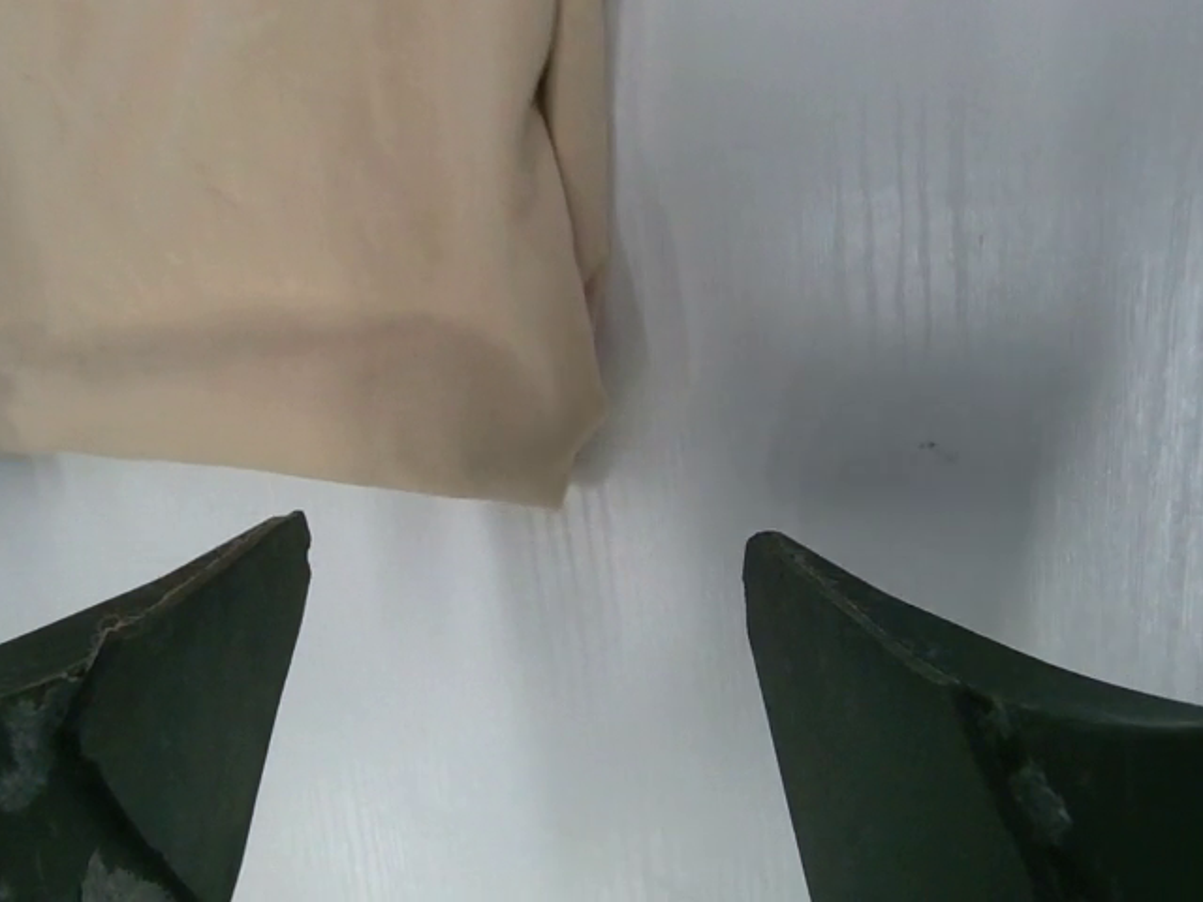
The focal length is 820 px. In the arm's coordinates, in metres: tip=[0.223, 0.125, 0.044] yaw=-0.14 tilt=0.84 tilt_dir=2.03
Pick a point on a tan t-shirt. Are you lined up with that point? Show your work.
Tan t-shirt: at (249, 205)
Where the gripper would land if lowered vertically: (609, 501)
Gap right in the picture ≈ -0.098 m
Gap up in the picture ≈ 0.066 m
Picture right, in the arm's axes = (cos(yaw), sin(yaw)) = (cos(-0.14), sin(-0.14)) = (0.990, -0.140)
Picture up, in the arm's axes = (-sin(yaw), cos(yaw)) = (0.140, 0.990)
Move = gap right × picture right + gap up × picture up = -0.098 × (0.990, -0.140) + 0.066 × (0.140, 0.990) = (-0.088, 0.079) m
Target = tip + move = (0.223, 0.125) + (-0.088, 0.079) = (0.135, 0.204) m
Distance to move = √((-0.088)² + 0.079²) = 0.118 m
Lined up (within 0.02 m)? 0.118 ≥ 0.02, so no
